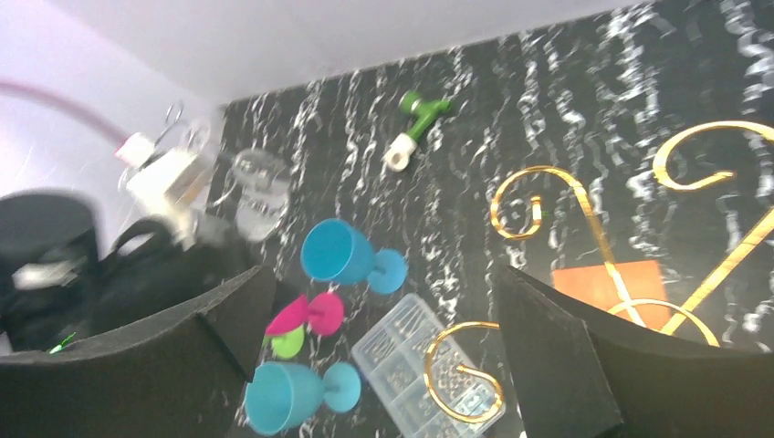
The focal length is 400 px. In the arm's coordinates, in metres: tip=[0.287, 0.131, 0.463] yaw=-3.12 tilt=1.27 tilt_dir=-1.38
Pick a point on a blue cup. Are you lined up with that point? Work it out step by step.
Blue cup: at (302, 392)
Where the gripper would land, going straight down: (544, 339)
Offset right in the image ≈ -0.281 m
Offset up in the image ≈ -0.062 m
Image right, in the arm's axes = (cos(yaw), sin(yaw)) = (cos(-3.12), sin(-3.12)) = (-1.000, -0.022)
Image up, in the arm's axes = (-sin(yaw), cos(yaw)) = (0.022, -1.000)
Move = offset right × image right + offset up × image up = -0.281 × (-1.000, -0.022) + (-0.062) × (0.022, -1.000) = (0.280, 0.068) m
Target = tip + move = (0.287, 0.131) + (0.280, 0.068) = (0.567, 0.199) m
Distance to move = √(0.280² + 0.068²) = 0.288 m
Lined up (within 0.02 m)? 0.288 ≥ 0.02, so no
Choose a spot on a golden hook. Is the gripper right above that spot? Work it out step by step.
Golden hook: at (498, 390)
Where the gripper would land, going straight down: (544, 339)
Offset right in the image ≈ -0.059 m
Offset up in the image ≈ -0.061 m
Image right, in the arm's axes = (cos(yaw), sin(yaw)) = (cos(-3.12), sin(-3.12)) = (-1.000, -0.022)
Image up, in the arm's axes = (-sin(yaw), cos(yaw)) = (0.022, -1.000)
Move = offset right × image right + offset up × image up = -0.059 × (-1.000, -0.022) + (-0.061) × (0.022, -1.000) = (0.058, 0.062) m
Target = tip + move = (0.287, 0.131) + (0.058, 0.062) = (0.345, 0.193) m
Distance to move = √(0.058² + 0.062²) = 0.085 m
Lined up (within 0.02 m)? 0.085 ≥ 0.02, so no
